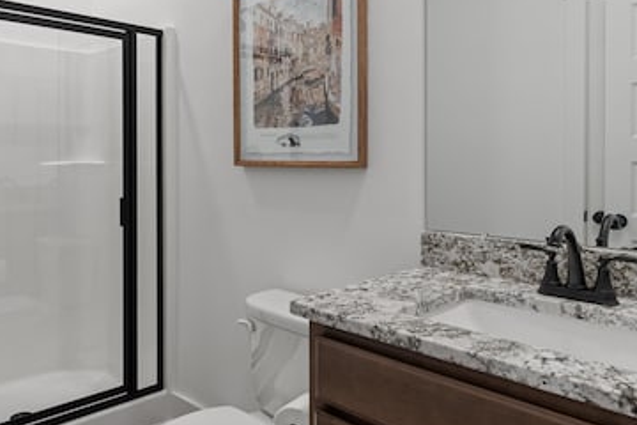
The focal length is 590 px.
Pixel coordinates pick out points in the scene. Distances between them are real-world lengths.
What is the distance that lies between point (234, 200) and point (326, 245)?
47 cm

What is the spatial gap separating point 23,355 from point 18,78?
1.07 m

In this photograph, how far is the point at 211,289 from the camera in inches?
92.4

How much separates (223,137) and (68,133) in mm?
628

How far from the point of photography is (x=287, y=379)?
1.80 metres

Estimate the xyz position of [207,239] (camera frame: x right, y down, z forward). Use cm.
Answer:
(-45, 11, 234)

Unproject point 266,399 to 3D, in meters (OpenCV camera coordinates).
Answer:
(-0.17, 0.58, 1.88)

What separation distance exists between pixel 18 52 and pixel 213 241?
1034mm

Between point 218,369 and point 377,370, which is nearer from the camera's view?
point 377,370

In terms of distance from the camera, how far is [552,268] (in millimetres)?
1394

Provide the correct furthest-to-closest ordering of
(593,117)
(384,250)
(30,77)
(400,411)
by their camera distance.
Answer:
(30,77) → (384,250) → (593,117) → (400,411)

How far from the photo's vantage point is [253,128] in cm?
206

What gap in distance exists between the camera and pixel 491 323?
140 cm

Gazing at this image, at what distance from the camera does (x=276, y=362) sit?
6.00 feet

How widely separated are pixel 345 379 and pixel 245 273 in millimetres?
1021

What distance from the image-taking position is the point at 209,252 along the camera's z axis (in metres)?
2.34

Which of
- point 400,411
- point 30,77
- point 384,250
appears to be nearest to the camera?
point 400,411

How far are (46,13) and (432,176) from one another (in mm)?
1503

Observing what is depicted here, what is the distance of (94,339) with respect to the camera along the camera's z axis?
7.90ft

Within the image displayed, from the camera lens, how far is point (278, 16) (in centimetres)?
193

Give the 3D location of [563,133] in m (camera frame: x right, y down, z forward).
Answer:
(0.56, -0.19, 1.44)

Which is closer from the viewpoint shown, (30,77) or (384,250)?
(384,250)

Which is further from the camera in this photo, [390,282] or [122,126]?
[122,126]
